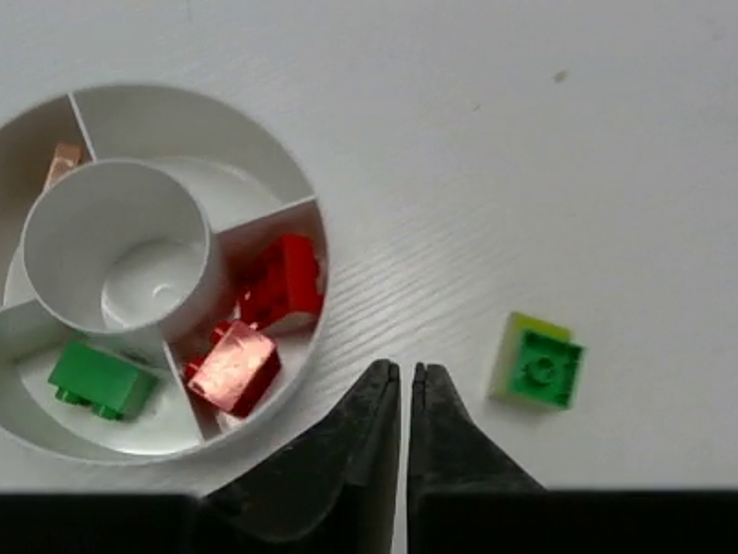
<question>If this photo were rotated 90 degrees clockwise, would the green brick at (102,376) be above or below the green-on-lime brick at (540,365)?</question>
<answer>above</answer>
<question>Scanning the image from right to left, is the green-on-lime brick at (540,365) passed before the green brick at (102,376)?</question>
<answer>yes</answer>
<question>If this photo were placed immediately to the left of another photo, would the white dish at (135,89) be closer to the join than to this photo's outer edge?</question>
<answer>no</answer>
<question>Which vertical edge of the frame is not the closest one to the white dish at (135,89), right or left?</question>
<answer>right</answer>
